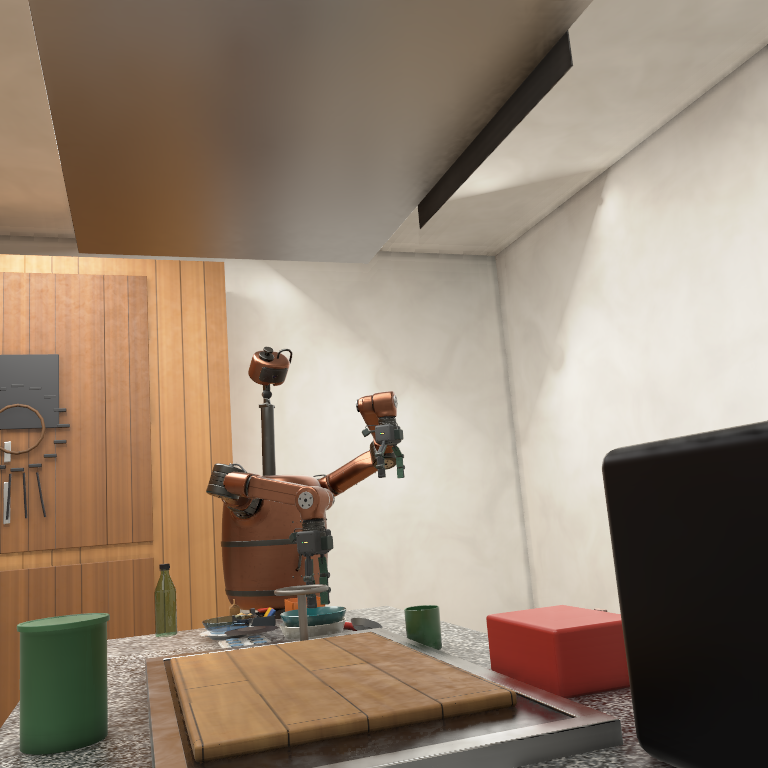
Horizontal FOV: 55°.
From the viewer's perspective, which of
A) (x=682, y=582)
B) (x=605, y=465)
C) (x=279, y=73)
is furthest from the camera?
(x=279, y=73)

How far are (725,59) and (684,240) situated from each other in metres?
0.795

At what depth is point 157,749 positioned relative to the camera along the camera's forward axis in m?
0.991

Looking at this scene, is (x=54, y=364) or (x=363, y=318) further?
(x=363, y=318)

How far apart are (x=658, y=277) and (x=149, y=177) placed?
2742mm

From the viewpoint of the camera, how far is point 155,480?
3.842 m

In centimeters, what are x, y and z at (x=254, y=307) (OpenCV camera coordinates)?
(-82.6, -48.8, 470.5)

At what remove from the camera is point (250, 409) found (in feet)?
15.001

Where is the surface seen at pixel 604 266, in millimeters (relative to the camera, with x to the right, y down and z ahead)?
(1231, -656, 4117)

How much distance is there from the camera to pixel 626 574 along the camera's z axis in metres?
0.916

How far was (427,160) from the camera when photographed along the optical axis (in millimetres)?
1781

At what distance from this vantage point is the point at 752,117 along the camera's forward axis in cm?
312.3

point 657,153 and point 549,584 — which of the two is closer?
point 657,153

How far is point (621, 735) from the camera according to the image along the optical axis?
95.9 cm

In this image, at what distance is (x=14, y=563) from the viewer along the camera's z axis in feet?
11.698

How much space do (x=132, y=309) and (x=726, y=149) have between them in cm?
301.8

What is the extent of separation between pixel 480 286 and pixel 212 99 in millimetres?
3941

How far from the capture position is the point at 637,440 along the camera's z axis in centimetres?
387.5

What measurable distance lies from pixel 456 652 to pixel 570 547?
3013mm

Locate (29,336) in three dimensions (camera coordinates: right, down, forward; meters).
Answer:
(-1.813, -0.243, 3.772)

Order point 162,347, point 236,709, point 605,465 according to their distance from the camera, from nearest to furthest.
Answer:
point 605,465
point 236,709
point 162,347

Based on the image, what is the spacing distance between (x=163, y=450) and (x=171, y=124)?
2613mm
